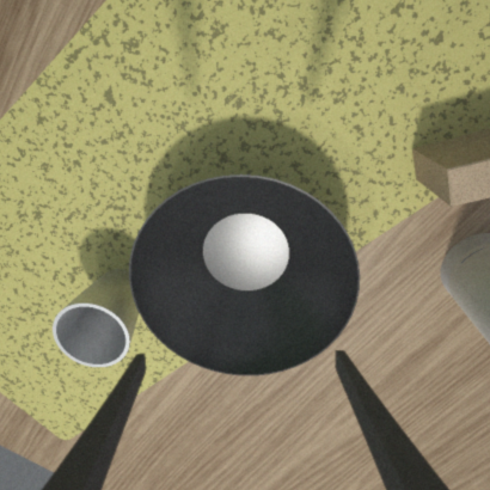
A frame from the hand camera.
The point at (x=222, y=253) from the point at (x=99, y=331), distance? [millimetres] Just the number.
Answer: 114
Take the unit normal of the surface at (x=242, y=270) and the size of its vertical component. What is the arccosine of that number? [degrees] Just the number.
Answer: 0
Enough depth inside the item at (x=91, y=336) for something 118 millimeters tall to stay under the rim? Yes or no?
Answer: no
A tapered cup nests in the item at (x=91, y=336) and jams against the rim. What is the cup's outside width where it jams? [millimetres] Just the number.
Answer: 49
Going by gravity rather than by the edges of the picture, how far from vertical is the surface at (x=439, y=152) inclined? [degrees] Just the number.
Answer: 0
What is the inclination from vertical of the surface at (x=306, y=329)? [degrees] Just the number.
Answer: 39
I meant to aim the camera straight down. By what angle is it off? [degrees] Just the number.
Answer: 26
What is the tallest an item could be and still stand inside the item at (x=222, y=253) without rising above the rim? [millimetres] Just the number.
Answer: 47
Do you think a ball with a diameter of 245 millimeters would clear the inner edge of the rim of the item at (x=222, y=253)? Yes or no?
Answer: no
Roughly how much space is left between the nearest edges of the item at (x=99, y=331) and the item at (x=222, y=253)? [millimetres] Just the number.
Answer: 10
